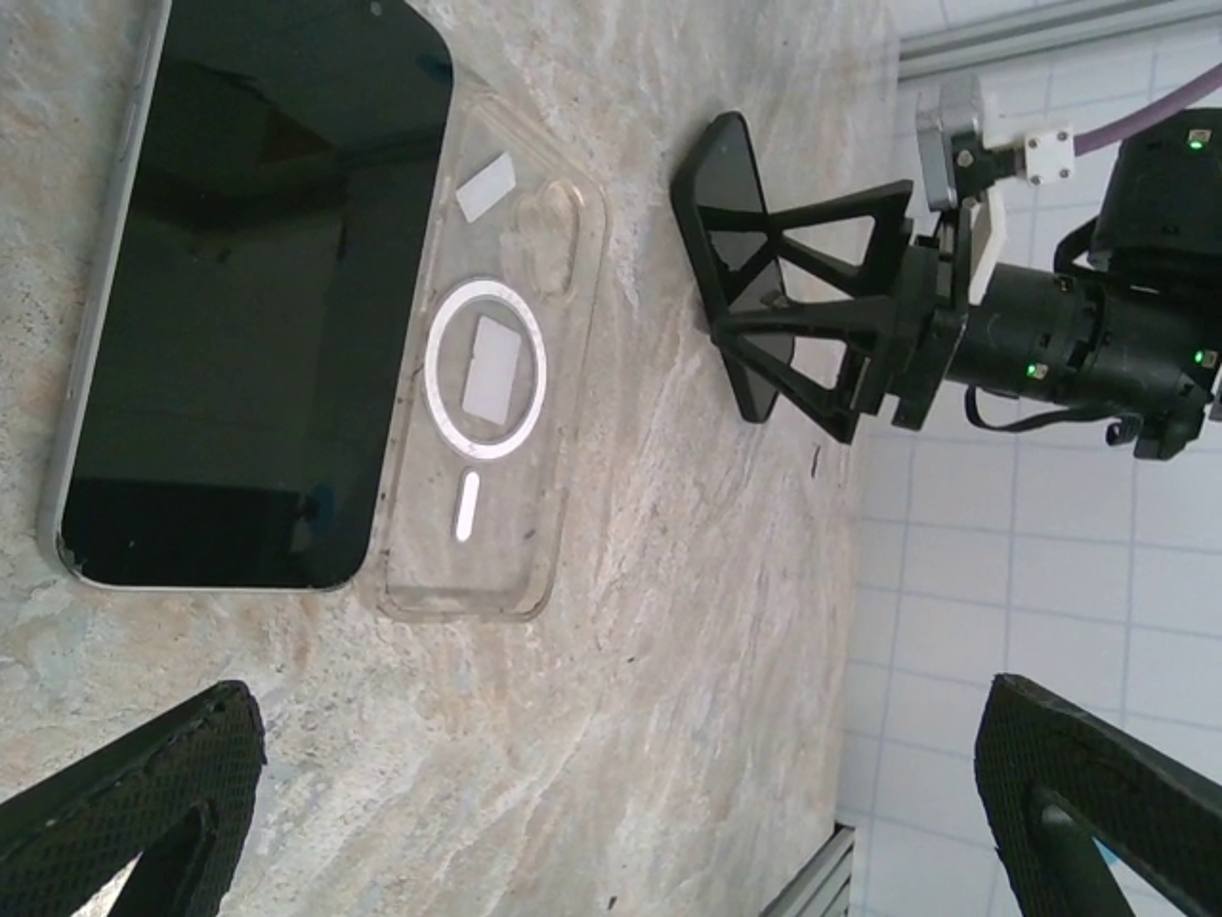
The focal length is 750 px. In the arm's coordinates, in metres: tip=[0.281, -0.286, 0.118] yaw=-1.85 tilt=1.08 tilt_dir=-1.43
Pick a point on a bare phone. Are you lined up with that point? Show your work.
Bare phone: pixel (239, 306)
Spot straight below the gripper: (170, 601)
Offset right in the picture: about 0.017 m
Offset up in the picture: about 0.059 m
Picture right, in the arm's axes = (cos(yaw), sin(yaw)) = (cos(-1.85), sin(-1.85)) = (-0.276, -0.961)
Picture up, in the arm's axes = (-sin(yaw), cos(yaw)) = (0.961, -0.276)
Move = offset right * picture right + offset up * picture up = 0.017 * (-0.276, -0.961) + 0.059 * (0.961, -0.276) = (0.052, -0.033) m
New position = tip + move = (0.281, -0.286) + (0.052, -0.033) = (0.333, -0.319) m
Distance to move = sqrt(0.052^2 + (-0.033)^2) = 0.062 m
Lined up (within 0.02 m)? 0.062 >= 0.02, so no
